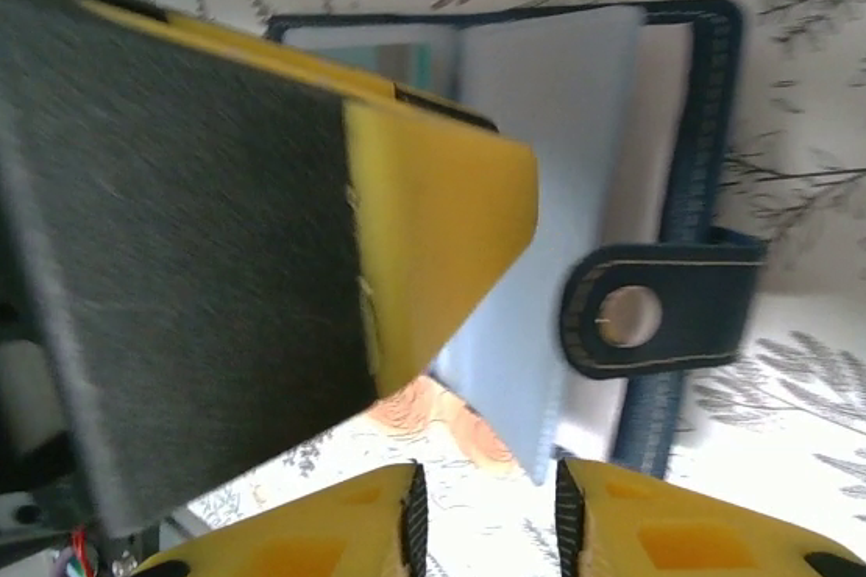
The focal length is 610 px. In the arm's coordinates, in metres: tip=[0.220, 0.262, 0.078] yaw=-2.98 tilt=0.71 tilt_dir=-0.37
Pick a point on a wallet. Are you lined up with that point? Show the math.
Wallet: pixel (628, 295)
Spot straight below the gripper: (631, 395)
Error right in the picture: about 0.012 m
Error up in the picture: about 0.028 m
Picture right, in the arm's axes = (cos(yaw), sin(yaw)) = (cos(-2.98), sin(-2.98)) = (-0.987, -0.161)
Picture up, in the arm's axes = (-sin(yaw), cos(yaw)) = (0.161, -0.987)
Move = error right * picture right + error up * picture up = 0.012 * (-0.987, -0.161) + 0.028 * (0.161, -0.987) = (-0.007, -0.030) m
Goal = tip + move = (0.220, 0.262) + (-0.007, -0.030) = (0.213, 0.232) m
Distance to move = sqrt((-0.007)^2 + (-0.030)^2) = 0.031 m
Lined up (within 0.02 m)? 0.031 >= 0.02, so no
